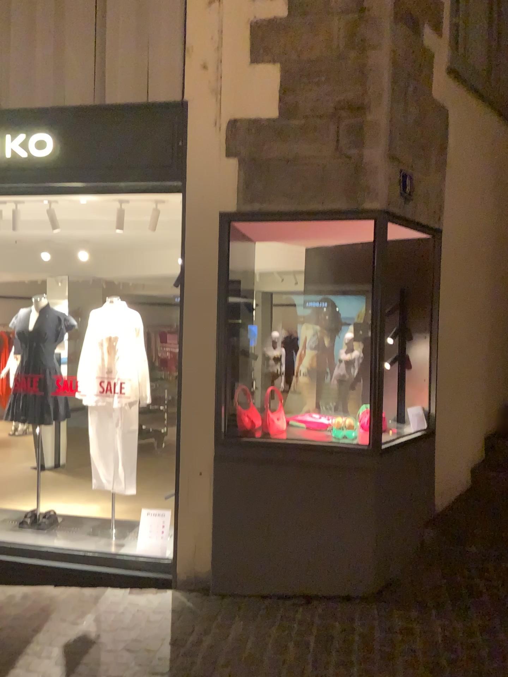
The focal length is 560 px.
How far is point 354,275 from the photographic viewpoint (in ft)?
14.8

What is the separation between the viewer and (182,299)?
3.62m

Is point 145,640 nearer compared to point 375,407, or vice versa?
point 145,640

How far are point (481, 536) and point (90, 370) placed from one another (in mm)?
2935

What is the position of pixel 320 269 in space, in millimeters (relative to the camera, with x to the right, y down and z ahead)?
(572, -523, 4812)

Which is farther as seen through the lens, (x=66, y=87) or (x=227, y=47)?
(x=66, y=87)

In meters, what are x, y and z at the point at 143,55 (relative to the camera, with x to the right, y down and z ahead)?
(-0.77, -1.94, 3.97)

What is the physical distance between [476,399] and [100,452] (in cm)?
303

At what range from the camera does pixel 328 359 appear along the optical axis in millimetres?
4758

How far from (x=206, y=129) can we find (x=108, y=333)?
157 centimetres

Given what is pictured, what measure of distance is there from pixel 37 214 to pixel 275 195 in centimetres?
182

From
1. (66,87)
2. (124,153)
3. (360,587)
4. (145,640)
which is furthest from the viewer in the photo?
(66,87)

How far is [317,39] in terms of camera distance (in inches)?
132

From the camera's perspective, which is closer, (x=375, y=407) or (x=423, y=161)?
(x=375, y=407)

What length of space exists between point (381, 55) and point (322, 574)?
3.09 meters

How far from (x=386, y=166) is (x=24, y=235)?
274 cm

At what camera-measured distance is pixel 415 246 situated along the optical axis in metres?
3.99

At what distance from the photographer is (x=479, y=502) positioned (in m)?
4.24

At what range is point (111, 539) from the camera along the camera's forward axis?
395cm

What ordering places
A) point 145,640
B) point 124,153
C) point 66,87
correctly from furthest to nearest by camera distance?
point 66,87 → point 124,153 → point 145,640

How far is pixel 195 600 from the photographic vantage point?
11.1ft

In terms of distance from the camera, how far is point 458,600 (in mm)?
3109

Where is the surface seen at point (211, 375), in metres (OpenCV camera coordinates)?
(-0.26, 0.28, 3.56)
